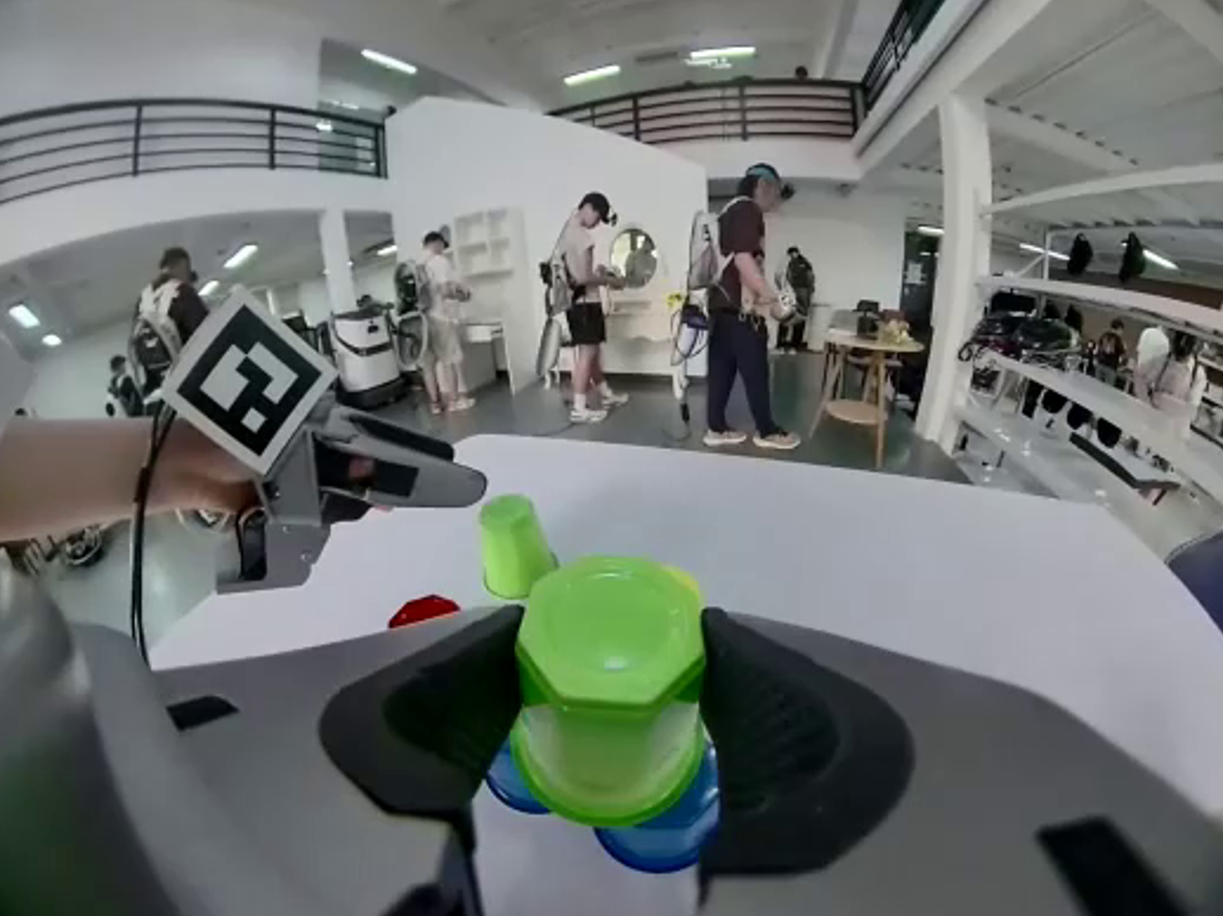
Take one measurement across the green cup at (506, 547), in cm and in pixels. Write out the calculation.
Physical size ≈ 5.5 cm
Edges: (483, 549), (547, 544)
Size in pixels = √((547 − 483)² + (549 − 544)²) = 64 px
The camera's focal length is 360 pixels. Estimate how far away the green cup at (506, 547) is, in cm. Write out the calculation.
Distance = focal length × physical size ÷ size in pixels = 360 × 5.5 ÷ 64 = 30.9 cm
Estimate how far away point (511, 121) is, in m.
2.912
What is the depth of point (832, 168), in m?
3.422
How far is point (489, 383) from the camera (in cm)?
399.2
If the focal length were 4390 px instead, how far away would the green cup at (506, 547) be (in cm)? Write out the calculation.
Distance = focal length × physical size ÷ size in pixels = 4390 × 5.5 ÷ 64 = 377.3 cm
